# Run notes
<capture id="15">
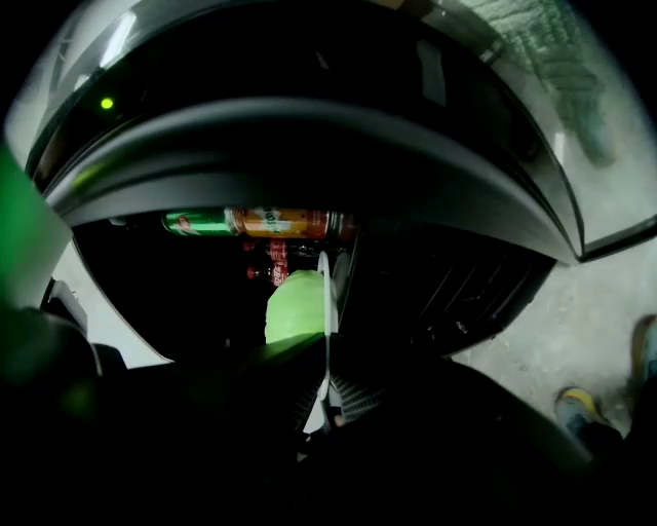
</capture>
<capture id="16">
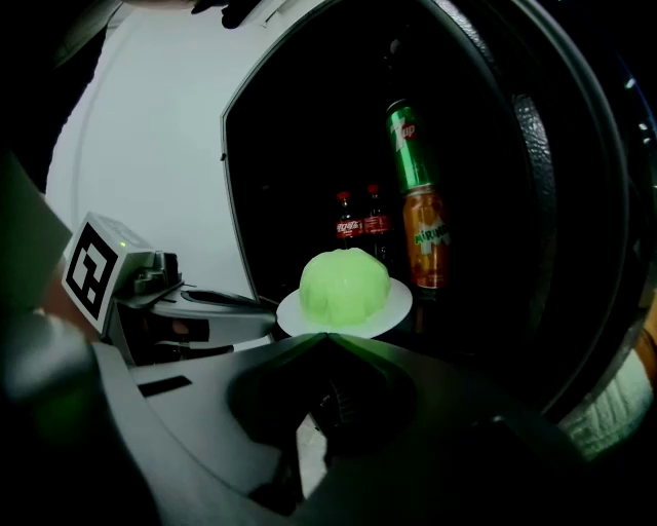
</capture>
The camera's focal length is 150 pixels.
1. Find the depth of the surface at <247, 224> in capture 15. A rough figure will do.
roughly 145mm
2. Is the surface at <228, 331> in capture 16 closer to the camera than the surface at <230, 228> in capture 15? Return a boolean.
true
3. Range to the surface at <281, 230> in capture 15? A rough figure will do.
roughly 150mm
